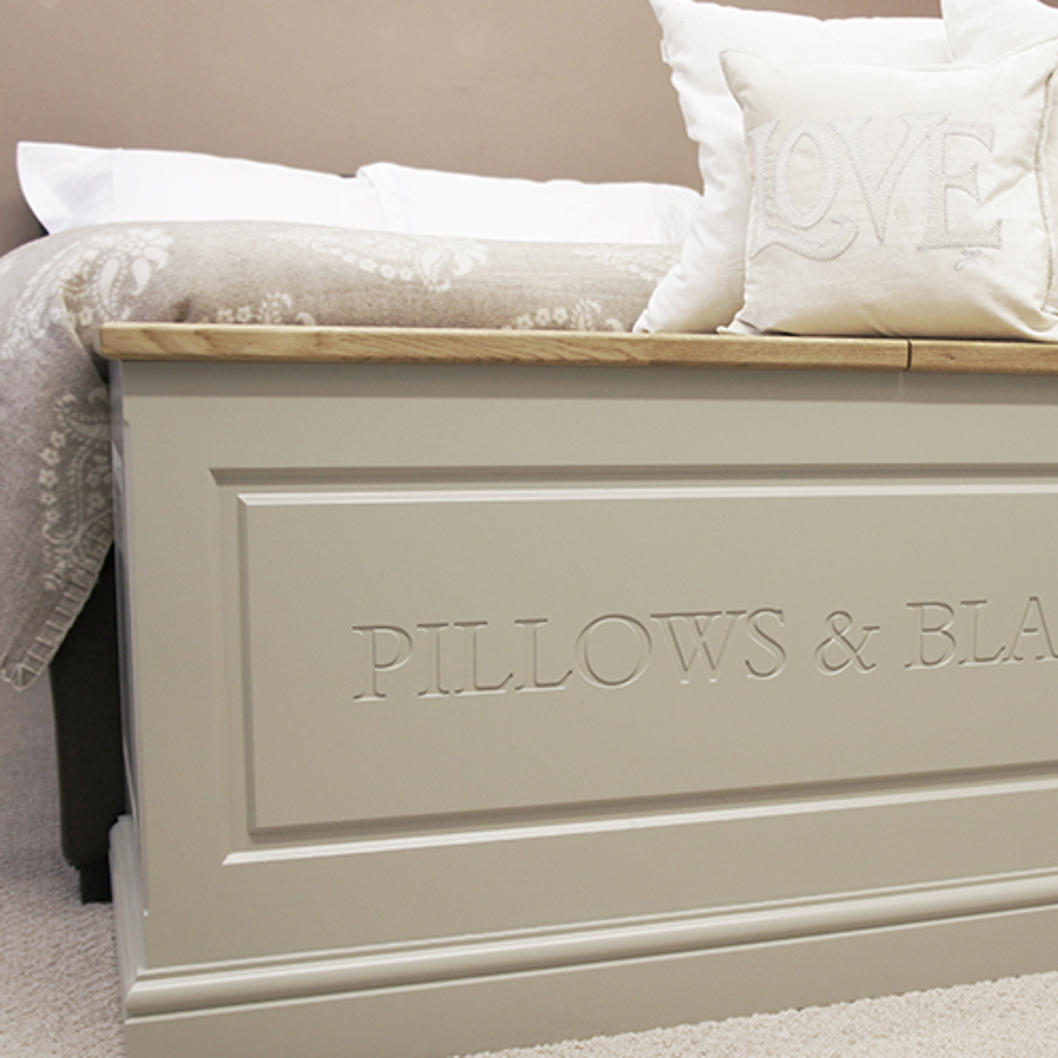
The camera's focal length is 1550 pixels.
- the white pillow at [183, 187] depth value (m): 2.9
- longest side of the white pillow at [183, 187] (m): 0.7
